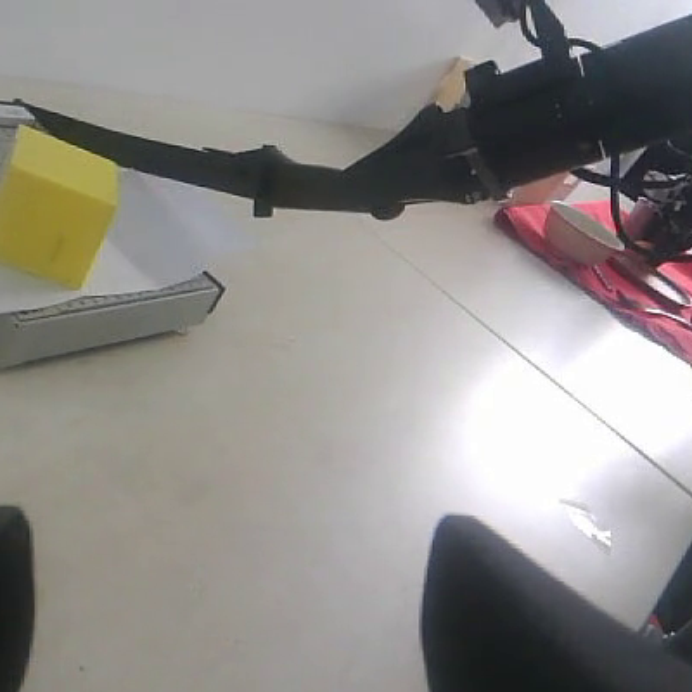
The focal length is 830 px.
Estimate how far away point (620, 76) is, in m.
0.417
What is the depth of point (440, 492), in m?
0.581
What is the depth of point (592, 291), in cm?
116.3
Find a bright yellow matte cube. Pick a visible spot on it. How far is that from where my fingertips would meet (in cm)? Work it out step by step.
Where the fingertips would meet: pixel (231, 572), depth ≈ 12.1 cm
Bright yellow matte cube: pixel (56, 203), depth ≈ 45.6 cm
Forward = object depth − fingertip depth = 45.6 − 12.1 = 33.5 cm
Right of the fingertips ≈ -9.6 cm
Down from the fingertips ≈ -12.4 cm
Straight-line distance = √(forward² + right² + down²) = √(33.5² + (-9.6)² + (-12.4)²) = 37.0 cm
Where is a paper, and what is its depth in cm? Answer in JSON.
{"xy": [166, 234], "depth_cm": 58.5}
